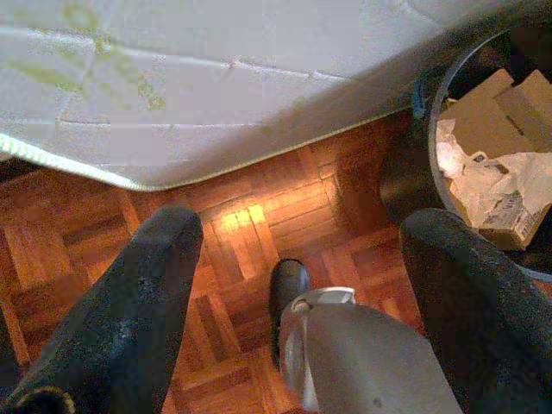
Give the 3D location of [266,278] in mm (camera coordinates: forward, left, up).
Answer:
(628, 18, -129)

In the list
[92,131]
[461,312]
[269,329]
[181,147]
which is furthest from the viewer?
[269,329]

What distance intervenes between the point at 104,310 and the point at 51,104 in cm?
23.4

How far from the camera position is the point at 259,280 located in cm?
62.8

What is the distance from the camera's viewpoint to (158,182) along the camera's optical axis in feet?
1.731

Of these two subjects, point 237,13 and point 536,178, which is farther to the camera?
point 536,178

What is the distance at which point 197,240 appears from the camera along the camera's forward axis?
0.100m

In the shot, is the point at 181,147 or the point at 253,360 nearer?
the point at 181,147

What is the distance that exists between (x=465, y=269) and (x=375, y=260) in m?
0.584

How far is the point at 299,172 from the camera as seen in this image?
2.096 feet

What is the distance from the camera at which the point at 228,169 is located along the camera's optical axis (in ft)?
2.020

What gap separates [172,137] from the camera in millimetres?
369

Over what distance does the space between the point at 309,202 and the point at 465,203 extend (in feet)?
0.823

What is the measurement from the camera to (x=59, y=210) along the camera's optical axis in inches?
25.30

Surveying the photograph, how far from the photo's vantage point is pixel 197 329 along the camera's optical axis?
630 mm

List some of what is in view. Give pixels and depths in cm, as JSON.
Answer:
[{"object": "parquet floor", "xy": [251, 224], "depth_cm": 63.6}]

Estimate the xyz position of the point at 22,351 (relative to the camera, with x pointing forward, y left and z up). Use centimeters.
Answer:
(63.1, 45.4, -26.1)

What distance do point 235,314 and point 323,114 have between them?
375 mm
